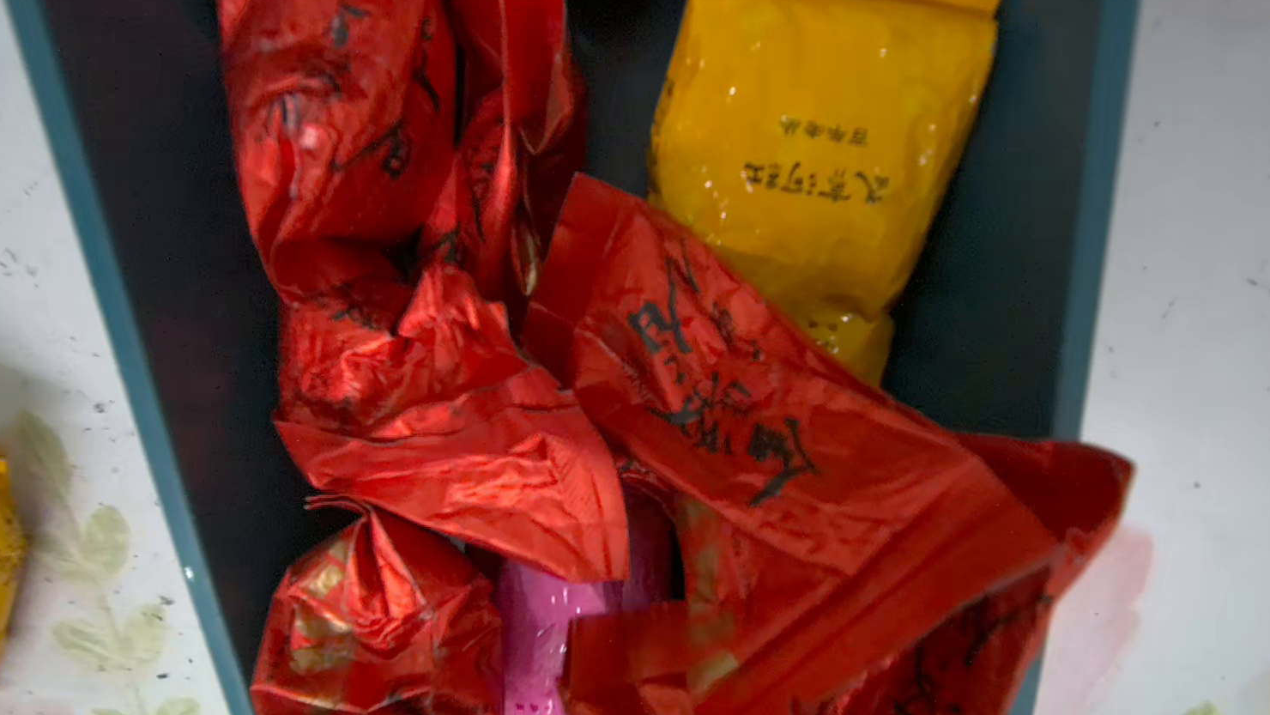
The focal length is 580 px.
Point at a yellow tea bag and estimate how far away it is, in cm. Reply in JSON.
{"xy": [831, 59], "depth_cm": 10.2}
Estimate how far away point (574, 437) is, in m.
0.098
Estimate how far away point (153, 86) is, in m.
0.103
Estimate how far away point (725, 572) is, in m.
0.095
